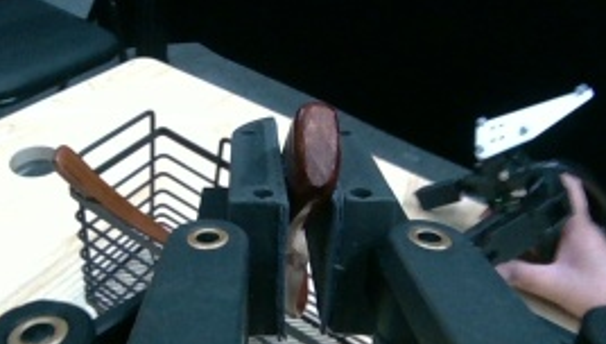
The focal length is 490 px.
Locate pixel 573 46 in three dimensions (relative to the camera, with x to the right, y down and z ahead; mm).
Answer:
(624, -295, 1206)

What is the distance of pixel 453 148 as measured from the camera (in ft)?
4.87

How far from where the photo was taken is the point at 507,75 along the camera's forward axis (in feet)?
4.30

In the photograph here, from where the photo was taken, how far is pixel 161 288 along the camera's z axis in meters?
0.06

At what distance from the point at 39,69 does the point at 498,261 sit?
846 millimetres

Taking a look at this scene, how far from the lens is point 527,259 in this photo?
0.43m

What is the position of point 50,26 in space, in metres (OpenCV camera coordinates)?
(-0.555, -0.321, 1.007)

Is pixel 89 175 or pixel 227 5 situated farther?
pixel 227 5

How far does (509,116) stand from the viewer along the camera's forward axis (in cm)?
40.8

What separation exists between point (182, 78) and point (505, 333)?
613 mm

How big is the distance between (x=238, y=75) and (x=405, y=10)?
0.65 meters

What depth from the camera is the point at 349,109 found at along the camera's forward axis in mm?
1597

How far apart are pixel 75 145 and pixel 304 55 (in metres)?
1.18

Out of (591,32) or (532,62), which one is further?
(532,62)

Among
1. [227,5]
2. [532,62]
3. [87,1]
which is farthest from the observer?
[87,1]

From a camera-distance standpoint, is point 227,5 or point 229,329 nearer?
point 229,329

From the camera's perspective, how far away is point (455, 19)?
1301mm

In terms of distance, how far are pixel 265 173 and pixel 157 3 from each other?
147.1cm

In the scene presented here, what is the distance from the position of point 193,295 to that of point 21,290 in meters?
0.35

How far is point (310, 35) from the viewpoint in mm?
1531

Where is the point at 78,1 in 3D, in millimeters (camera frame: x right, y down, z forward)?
(-1037, -787, 2117)

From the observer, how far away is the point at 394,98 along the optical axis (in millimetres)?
1492

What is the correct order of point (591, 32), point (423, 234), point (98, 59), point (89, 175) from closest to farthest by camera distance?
point (423, 234)
point (89, 175)
point (98, 59)
point (591, 32)
